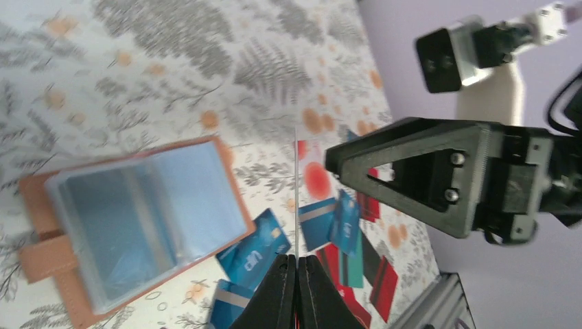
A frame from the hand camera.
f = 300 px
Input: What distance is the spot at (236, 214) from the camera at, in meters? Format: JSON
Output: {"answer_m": 0.286}
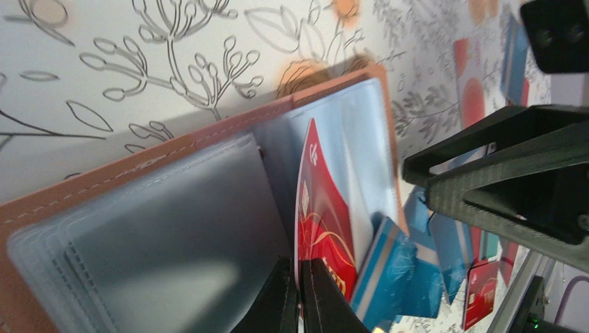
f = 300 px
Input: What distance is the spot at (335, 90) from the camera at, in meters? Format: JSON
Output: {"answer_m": 0.137}
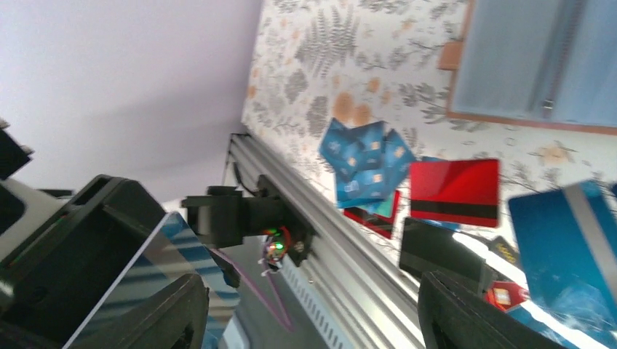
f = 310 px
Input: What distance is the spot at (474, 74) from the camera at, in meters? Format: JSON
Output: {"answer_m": 0.242}
